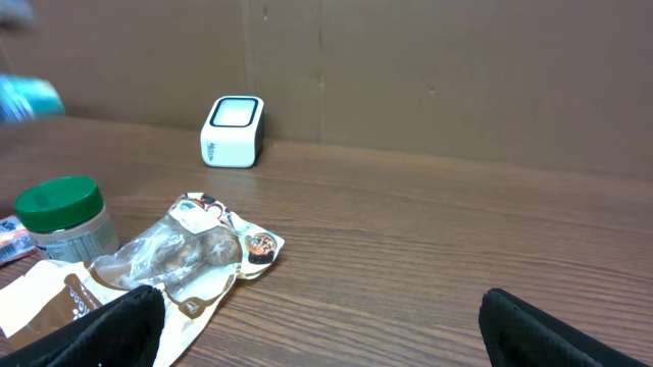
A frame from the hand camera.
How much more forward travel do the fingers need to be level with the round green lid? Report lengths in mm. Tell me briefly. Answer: That'd be 194 millimetres.
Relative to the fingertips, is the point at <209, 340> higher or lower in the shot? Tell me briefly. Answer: In the shot, the point at <209, 340> appears lower than the fingertips.
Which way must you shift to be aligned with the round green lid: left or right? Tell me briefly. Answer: From what I can see, left.
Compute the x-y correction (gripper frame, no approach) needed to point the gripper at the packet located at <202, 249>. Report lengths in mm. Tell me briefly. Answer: Shift 121 millimetres to the left and 125 millimetres down.
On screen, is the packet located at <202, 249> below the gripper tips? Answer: No.
